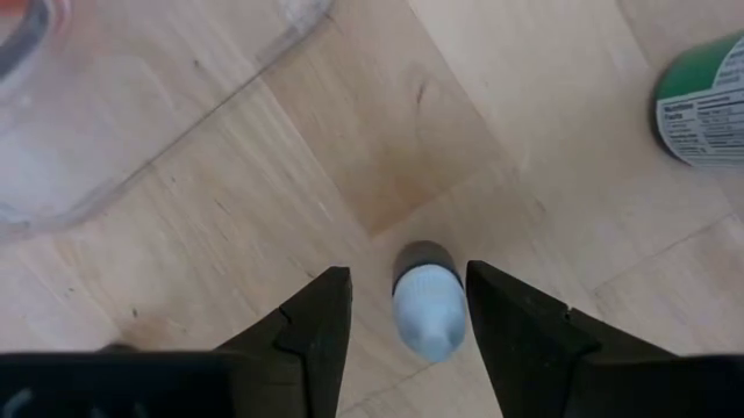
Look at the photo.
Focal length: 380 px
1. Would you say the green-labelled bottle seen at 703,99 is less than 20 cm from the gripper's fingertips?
yes
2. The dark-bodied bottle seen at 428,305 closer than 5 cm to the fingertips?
yes
